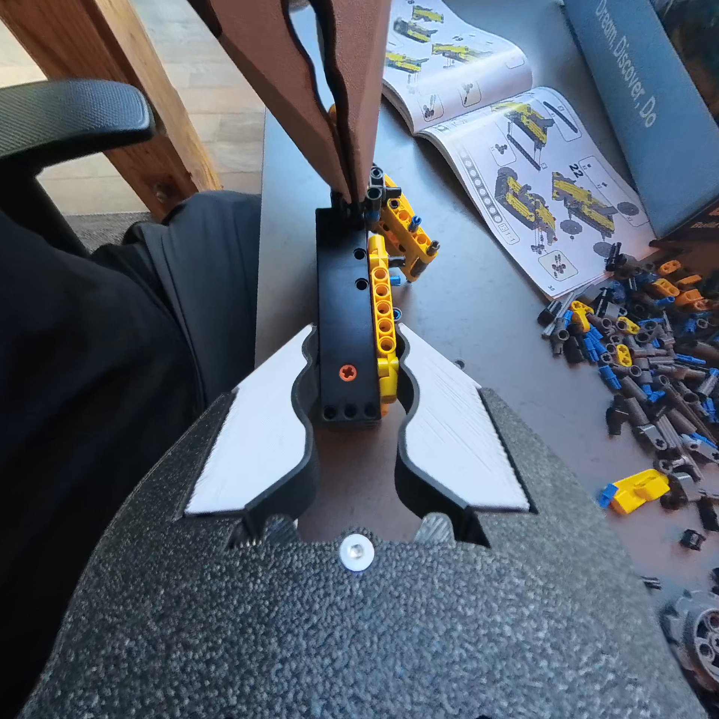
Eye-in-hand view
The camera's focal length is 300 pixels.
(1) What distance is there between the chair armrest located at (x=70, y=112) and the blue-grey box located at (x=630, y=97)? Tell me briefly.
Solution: Looks like 48.2 cm.
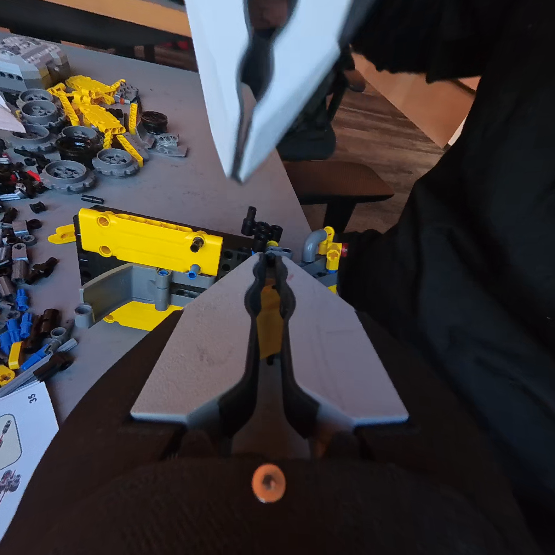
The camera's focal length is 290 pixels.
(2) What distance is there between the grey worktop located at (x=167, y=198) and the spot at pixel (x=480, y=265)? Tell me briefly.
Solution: Looks like 27.7 cm.
